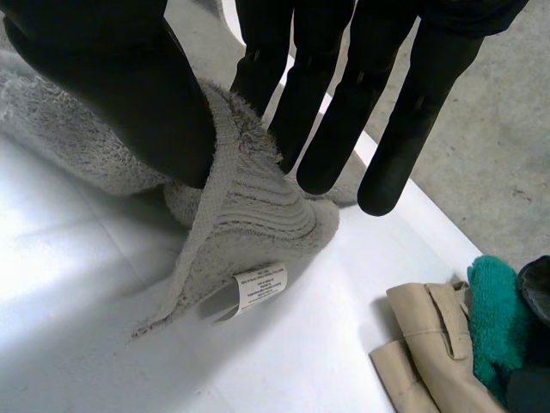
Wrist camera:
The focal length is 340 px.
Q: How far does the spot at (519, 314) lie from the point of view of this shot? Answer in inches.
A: 10.9 in
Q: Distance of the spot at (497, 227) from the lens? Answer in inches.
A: 22.1 in
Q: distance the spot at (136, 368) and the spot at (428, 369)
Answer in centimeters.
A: 19.2 cm
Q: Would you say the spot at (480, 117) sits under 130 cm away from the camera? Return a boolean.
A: true
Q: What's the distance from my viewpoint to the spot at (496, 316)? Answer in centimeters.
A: 27.4 cm
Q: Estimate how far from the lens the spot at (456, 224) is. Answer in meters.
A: 0.593 m
